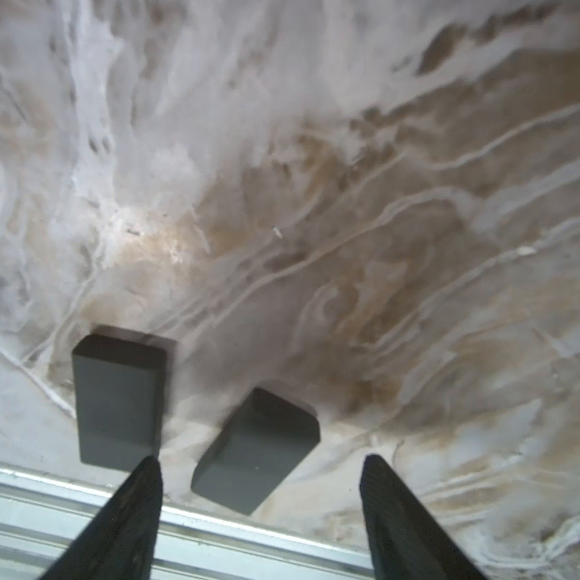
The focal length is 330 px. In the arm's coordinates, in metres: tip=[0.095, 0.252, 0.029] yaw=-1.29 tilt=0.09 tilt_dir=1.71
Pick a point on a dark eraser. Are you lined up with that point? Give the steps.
Dark eraser: at (253, 452)
Where the gripper would land: (267, 449)
Gap right in the picture ≈ -0.005 m
Gap up in the picture ≈ -0.002 m
Picture right, in the arm's axes = (cos(yaw), sin(yaw)) = (cos(-1.29), sin(-1.29)) = (0.277, -0.961)
Picture up, in the arm's axes = (-sin(yaw), cos(yaw)) = (0.961, 0.277)
Move = gap right * picture right + gap up * picture up = -0.005 * (0.277, -0.961) + (-0.002) * (0.961, 0.277) = (-0.003, 0.004) m
Target = tip + move = (0.095, 0.252) + (-0.003, 0.004) = (0.092, 0.256) m
Distance to move = sqrt((-0.003)^2 + 0.004^2) = 0.005 m
Lined up (within 0.02 m)? 0.005 < 0.02, so yes
